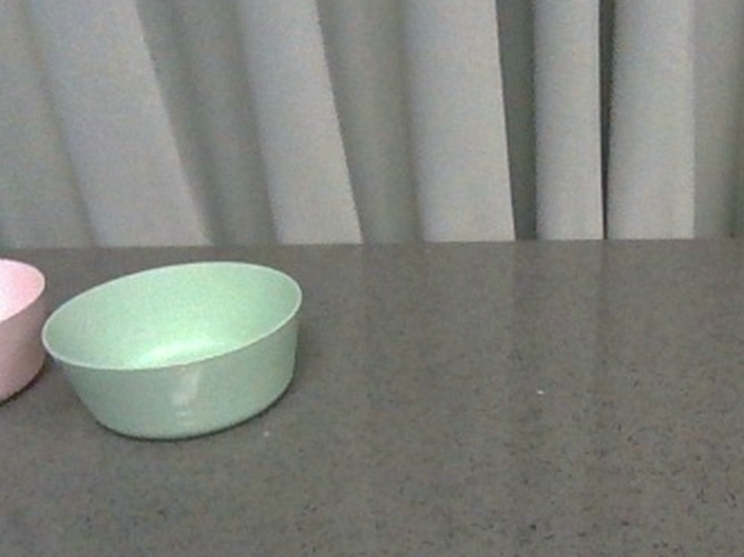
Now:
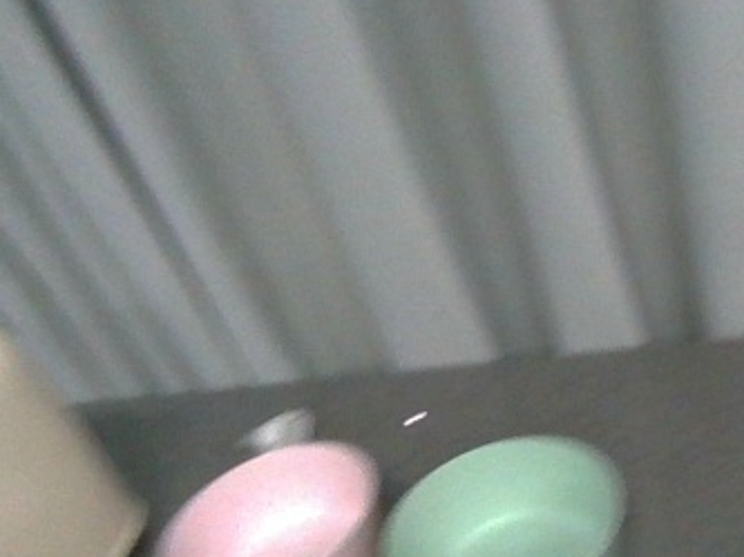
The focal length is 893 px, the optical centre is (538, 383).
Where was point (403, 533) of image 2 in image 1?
[68, 323]
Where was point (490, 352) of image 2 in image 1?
[204, 236]
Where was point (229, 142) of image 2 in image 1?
out of view
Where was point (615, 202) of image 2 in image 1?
[346, 91]
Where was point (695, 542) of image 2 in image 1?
[380, 369]
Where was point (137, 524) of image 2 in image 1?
out of view
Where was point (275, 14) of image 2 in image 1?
out of view
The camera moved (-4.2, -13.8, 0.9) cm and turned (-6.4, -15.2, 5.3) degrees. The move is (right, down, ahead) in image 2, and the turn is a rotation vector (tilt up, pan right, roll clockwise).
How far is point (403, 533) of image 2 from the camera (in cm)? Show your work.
Match in image 1: (68, 323)
Lens distortion: small
Without the rotation = (68, 323) rotated by (6.4, 15.2, -5.3) degrees = (328, 262)
Parallax in y = 262 - 533 = -271 px
Pixels from centre = 262 - 383 = -121 px
Depth = (focal length * move down - pixels from centre * move ahead) / parallax = (893 * (-13.8) - (-121) * 0.9) / (-271) = (-12323.4 - (-108.9)) / (-271) = -12214.5 / (-271) = 45.1 cm
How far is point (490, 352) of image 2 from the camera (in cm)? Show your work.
Match in image 1: (204, 236)
Lens distortion: small
Without the rotation = (204, 236) rotated by (6.4, 15.2, -5.3) degrees = (435, 163)
Parallax in y = 163 - 352 = -189 px
Pixels from centre = 163 - 383 = -220 px
Depth = (focal length * move down - pixels from centre * move ahead) / parallax = (893 * (-13.8) - (-220) * 0.9) / (-189) = (-12323.4 - (-198)) / (-189) = -12125.4 / (-189) = 64.2 cm
